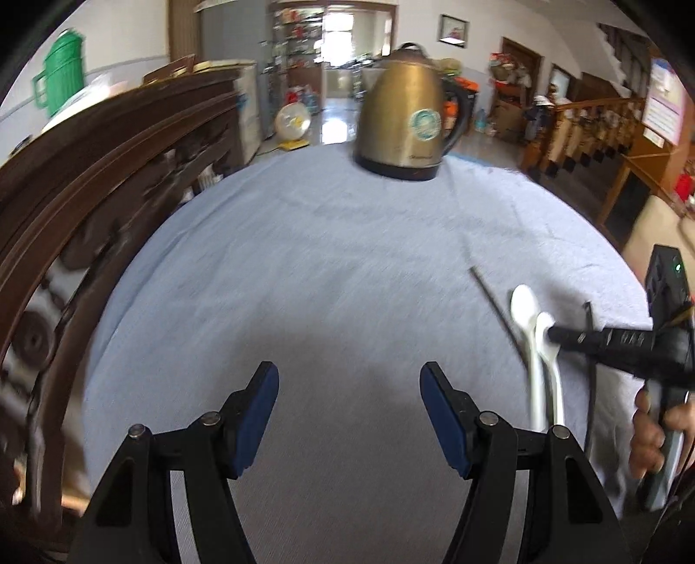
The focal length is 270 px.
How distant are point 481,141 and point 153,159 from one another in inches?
157.34

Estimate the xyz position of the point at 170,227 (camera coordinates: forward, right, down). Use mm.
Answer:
(296, -240, -96)

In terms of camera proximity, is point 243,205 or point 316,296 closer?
point 316,296

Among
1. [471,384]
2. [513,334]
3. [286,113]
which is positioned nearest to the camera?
[471,384]

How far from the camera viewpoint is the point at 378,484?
5.31 inches

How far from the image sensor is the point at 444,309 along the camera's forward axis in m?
0.228

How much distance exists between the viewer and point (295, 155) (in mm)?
452

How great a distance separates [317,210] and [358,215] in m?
0.053

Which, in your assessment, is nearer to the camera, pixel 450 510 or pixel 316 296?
pixel 450 510

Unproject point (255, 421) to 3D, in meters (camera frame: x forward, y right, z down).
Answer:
(0.081, -0.032, 0.043)

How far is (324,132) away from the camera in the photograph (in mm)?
2488

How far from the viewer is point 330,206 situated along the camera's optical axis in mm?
329

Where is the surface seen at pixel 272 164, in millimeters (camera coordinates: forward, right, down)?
(421, -133, -238)

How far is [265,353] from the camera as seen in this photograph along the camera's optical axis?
0.630 ft

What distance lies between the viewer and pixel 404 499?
12.8 centimetres

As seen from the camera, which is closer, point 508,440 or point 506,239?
point 508,440

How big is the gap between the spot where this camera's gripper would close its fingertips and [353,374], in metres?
0.059

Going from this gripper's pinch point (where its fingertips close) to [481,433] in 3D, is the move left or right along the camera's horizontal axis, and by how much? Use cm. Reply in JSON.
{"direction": "right", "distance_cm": 4.2}

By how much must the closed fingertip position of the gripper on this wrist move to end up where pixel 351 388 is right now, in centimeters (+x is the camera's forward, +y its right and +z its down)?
(4.8, 0.4, 2.8)

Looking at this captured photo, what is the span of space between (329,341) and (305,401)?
0.051 m

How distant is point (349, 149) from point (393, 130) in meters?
0.157

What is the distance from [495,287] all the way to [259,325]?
0.234 meters

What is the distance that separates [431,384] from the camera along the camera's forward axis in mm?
99

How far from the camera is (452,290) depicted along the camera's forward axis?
9.57 inches

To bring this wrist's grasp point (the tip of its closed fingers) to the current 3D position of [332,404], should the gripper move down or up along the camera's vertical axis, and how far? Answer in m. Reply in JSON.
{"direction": "down", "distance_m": 0.038}

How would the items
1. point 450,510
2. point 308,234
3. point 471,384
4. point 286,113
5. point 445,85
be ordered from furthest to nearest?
point 286,113 → point 445,85 → point 308,234 → point 471,384 → point 450,510

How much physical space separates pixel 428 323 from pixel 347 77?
189.34 inches
